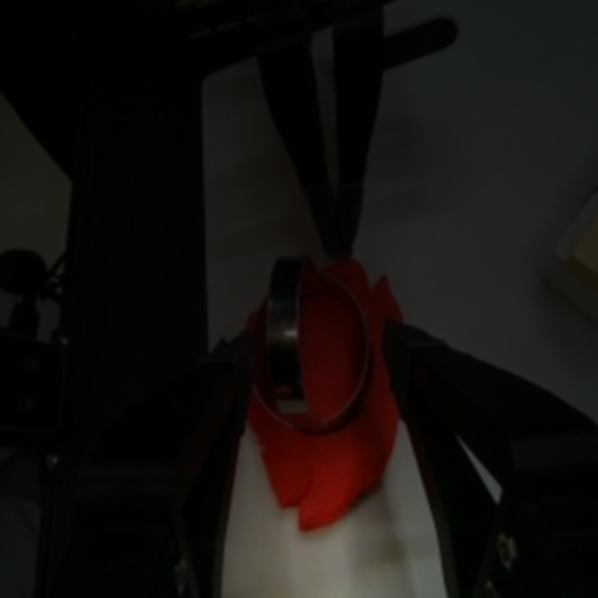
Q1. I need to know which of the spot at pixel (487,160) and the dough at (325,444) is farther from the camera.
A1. the spot at pixel (487,160)

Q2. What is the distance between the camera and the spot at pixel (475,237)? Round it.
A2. 8 in

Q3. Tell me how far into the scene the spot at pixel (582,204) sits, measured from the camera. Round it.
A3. 8 in

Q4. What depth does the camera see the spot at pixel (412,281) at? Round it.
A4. 8 in

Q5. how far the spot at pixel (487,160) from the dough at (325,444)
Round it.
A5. 6 in

